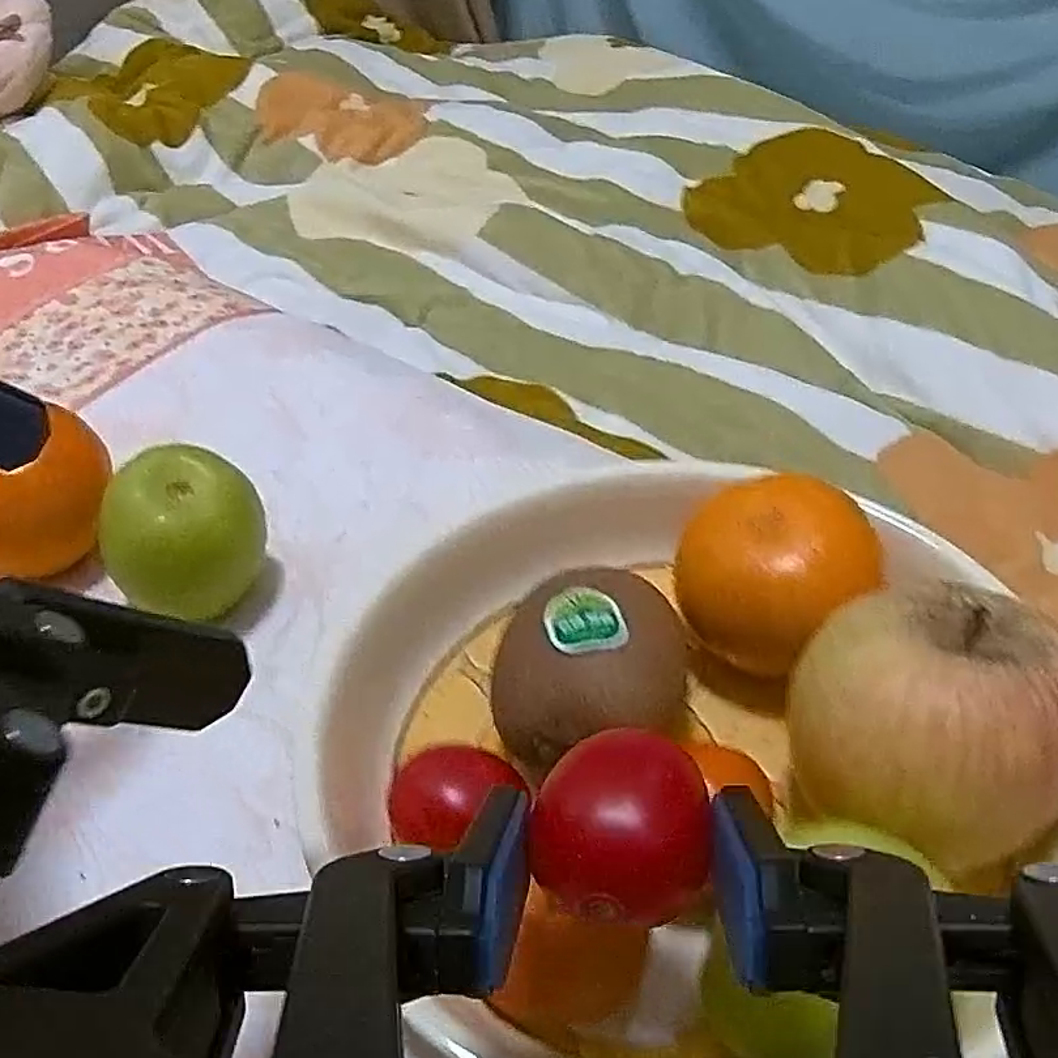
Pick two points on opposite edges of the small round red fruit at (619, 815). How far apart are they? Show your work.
Physical size ≈ 2.9 cm
Endpoints: (619, 729), (619, 921)
Apparent size = 921 - 729 = 192 px
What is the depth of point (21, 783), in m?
0.088
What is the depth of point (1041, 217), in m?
1.031
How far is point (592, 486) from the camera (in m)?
0.291
